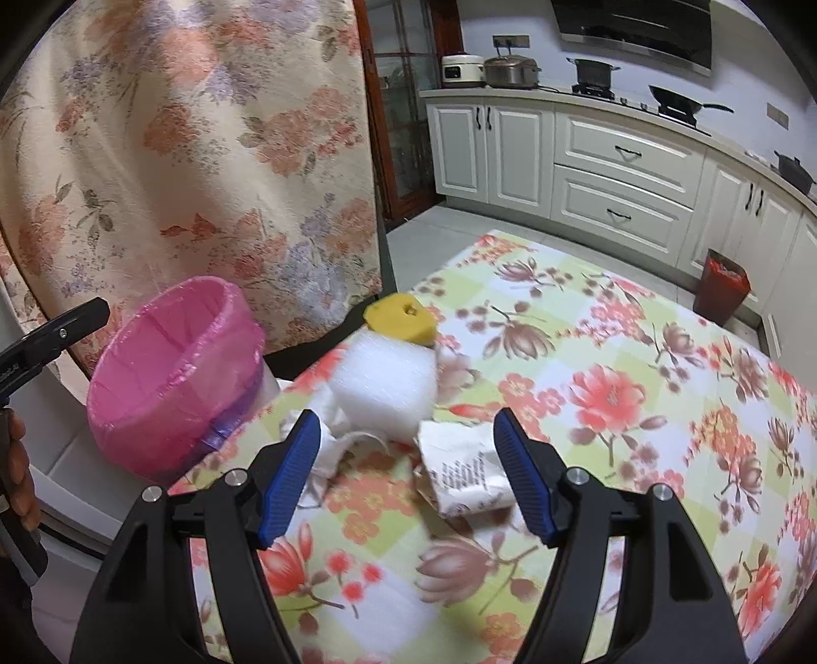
**Question:** If you covered the right half of this photo with your hand, would most of the green-patterned cloth at pixel column 642, row 393 still be visible?
**Answer:** no

**Question:** To slip past the green-patterned cloth at pixel column 642, row 393 without contact, should the gripper travel along the left or right part of the frame?
**Answer:** left

**Question:** Advising a photographer using on-camera flash on two matching objects: which risks being overexposed, the white foam block at pixel column 384, row 383 or the yellow sponge?
**Answer:** the white foam block

